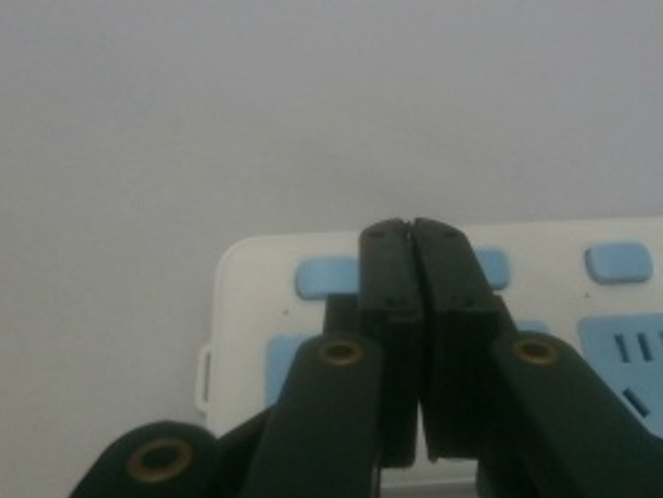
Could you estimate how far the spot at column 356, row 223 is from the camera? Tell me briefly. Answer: From the viewpoint of this photo, the spot at column 356, row 223 is 195 millimetres away.
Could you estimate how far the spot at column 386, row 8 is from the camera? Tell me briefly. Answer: From the viewpoint of this photo, the spot at column 386, row 8 is 244 millimetres away.
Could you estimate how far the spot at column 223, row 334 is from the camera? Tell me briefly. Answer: From the viewpoint of this photo, the spot at column 223, row 334 is 148 millimetres away.
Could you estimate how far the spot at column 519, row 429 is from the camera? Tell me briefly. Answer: From the viewpoint of this photo, the spot at column 519, row 429 is 63 millimetres away.
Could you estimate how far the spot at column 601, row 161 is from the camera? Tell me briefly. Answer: From the viewpoint of this photo, the spot at column 601, row 161 is 205 millimetres away.
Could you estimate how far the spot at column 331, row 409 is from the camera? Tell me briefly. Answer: From the viewpoint of this photo, the spot at column 331, row 409 is 63 millimetres away.
